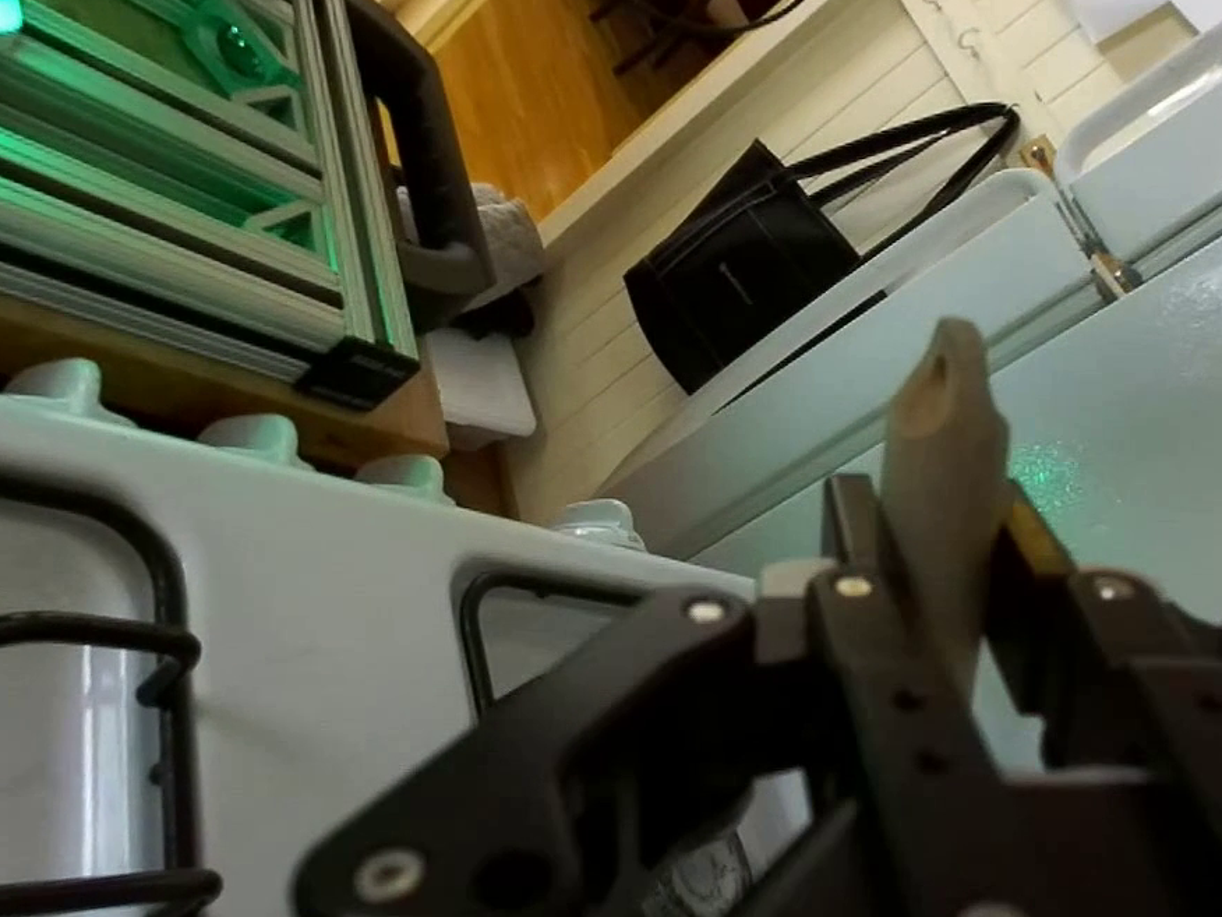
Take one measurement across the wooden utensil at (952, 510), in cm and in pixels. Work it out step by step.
Physical span ≈ 1.8 cm
Edge pixels: (882, 510), (1006, 510)
Span in pixels = 1006 − 882 = 124 px
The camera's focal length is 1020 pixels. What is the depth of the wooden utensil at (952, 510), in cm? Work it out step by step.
Depth = focal length × physical span ÷ span in pixels = 1020 × 1.8 ÷ 124 = 14.8 cm
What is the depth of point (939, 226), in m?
0.68
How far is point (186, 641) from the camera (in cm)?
24.8
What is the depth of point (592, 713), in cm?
10.1
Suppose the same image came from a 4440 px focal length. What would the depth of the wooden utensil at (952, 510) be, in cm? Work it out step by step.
Depth = focal length × physical span ÷ span in pixels = 4440 × 1.8 ÷ 124 = 64.5 cm
